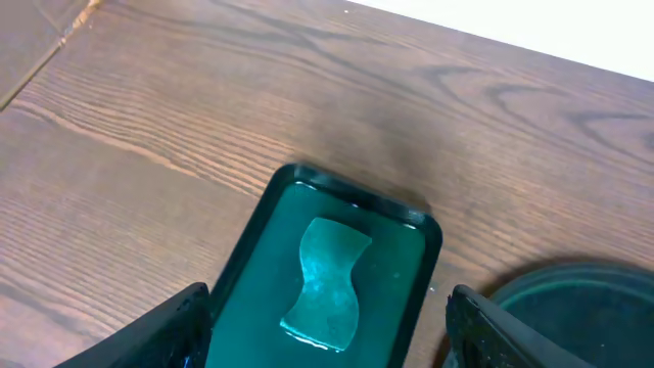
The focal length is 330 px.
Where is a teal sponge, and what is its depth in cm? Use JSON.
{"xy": [327, 276], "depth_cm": 32.7}
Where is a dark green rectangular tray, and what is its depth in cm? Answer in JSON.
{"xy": [419, 227], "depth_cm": 36.5}
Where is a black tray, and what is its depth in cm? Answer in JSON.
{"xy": [396, 268], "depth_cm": 35.6}
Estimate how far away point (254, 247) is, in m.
0.36
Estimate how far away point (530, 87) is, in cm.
45.3
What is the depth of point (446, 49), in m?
0.48
